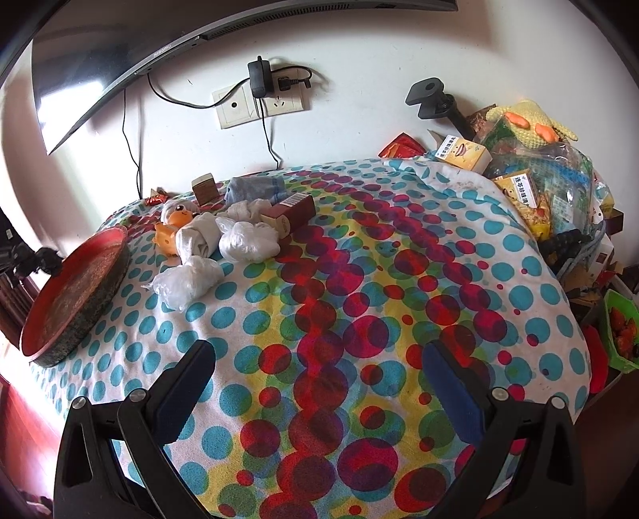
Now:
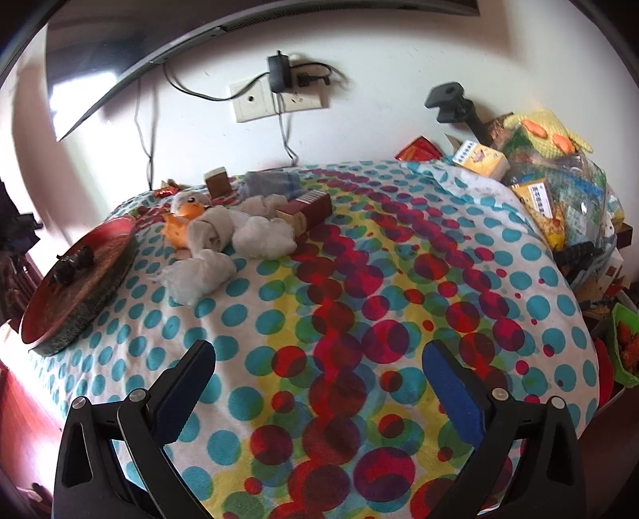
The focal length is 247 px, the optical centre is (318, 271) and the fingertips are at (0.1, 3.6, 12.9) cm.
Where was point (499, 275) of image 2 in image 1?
[480, 267]
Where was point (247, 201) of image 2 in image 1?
[233, 207]
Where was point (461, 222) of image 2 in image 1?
[443, 217]
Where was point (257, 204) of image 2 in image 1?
[242, 210]
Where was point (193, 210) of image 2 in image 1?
[181, 218]
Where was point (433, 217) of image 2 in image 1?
[414, 213]
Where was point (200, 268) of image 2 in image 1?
[190, 274]
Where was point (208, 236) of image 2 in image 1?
[196, 242]
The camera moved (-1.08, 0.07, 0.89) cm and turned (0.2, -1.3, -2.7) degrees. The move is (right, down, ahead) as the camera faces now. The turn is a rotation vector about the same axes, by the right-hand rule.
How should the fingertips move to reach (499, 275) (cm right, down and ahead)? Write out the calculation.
In image 1: (480, 267)
Lens distortion: too large to triangulate
Depth ~ 18.7 cm
Right of the camera ~ 17.1 cm
Down from the camera ~ 0.4 cm
Offset = (right, down, depth) - fingertips = (17.1, 0.4, 18.7) - (0.1, 3.6, 12.9) = (17.0, -3.2, 5.8) cm
Between the fingers? no
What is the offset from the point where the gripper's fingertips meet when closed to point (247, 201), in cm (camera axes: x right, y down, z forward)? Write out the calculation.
In image 1: (233, 207)
Lens distortion: small
With the camera's turn undone = (233, 207) rotated by (-0.2, 1.3, 2.7) degrees = (242, 205)
Parallax in x = 242 - 247 = -5 px, too small to triangulate
Depth ~ 28.8 cm
Right of the camera ~ -8.8 cm
Down from the camera ~ -8.6 cm
Offset = (right, down, depth) - fingertips = (-8.8, -8.6, 28.8) - (0.1, 3.6, 12.9) = (-8.9, -12.2, 15.9) cm
Between the fingers? no
